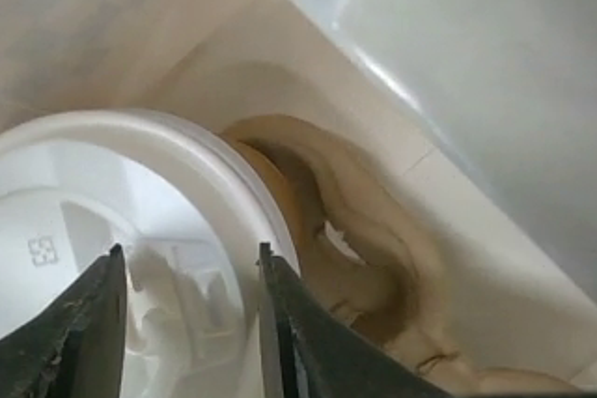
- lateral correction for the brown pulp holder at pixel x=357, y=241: right
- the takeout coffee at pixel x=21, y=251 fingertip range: 4.0 cm
